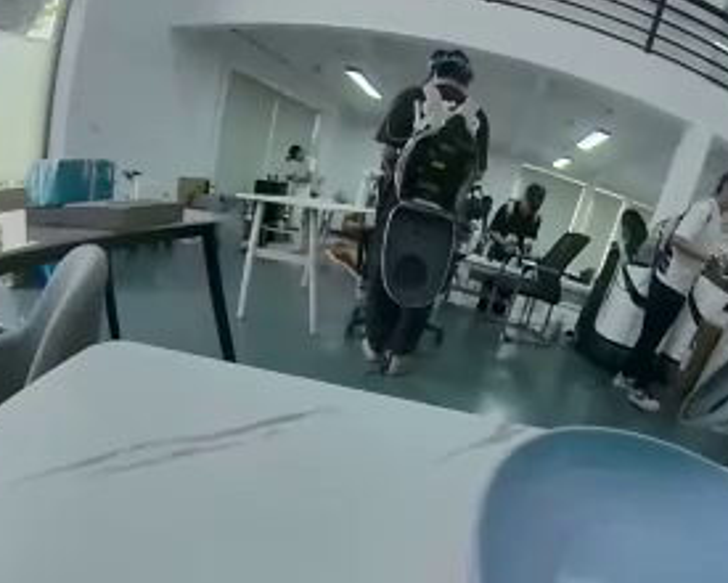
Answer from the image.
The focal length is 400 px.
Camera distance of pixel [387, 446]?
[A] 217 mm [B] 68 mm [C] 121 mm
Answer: [A] 217 mm
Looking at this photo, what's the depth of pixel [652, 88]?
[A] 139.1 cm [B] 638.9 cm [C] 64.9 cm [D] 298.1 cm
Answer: [D] 298.1 cm
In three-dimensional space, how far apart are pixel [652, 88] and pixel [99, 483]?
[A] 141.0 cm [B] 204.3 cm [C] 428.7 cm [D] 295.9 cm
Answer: [C] 428.7 cm
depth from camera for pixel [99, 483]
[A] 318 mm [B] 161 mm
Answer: [B] 161 mm
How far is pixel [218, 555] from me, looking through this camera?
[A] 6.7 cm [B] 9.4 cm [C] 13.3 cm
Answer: [C] 13.3 cm
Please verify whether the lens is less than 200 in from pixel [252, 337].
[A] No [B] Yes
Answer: [B] Yes
